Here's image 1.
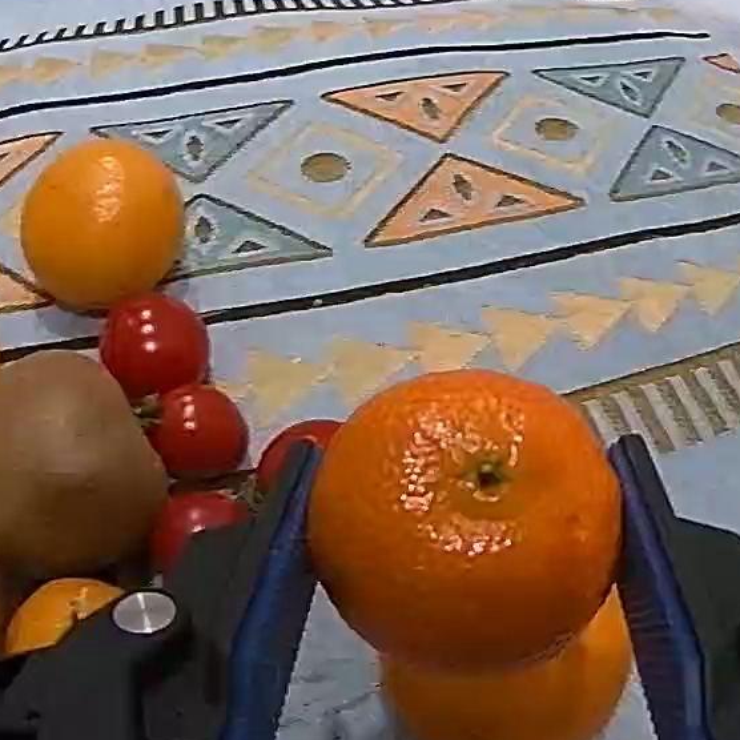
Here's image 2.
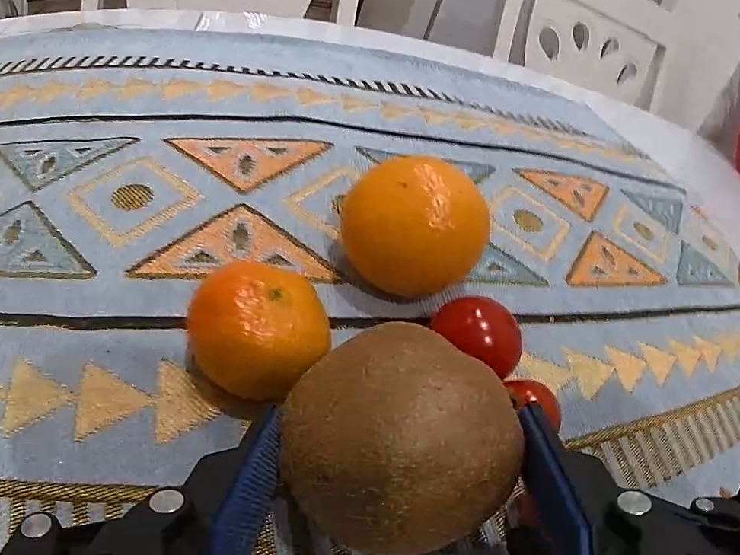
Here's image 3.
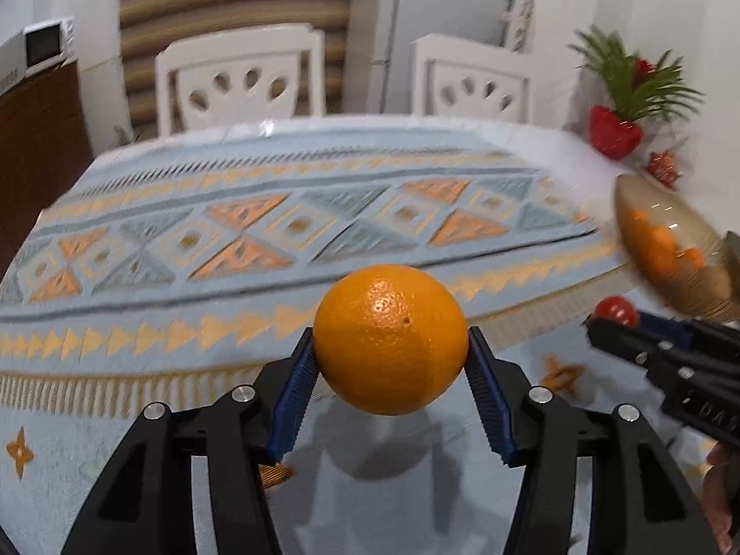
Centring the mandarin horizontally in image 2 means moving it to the right.
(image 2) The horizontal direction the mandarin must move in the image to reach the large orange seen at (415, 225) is right.
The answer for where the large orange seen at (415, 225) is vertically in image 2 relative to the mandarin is up.
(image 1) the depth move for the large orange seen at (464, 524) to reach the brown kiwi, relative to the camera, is farther
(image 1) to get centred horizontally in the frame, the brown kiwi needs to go right.
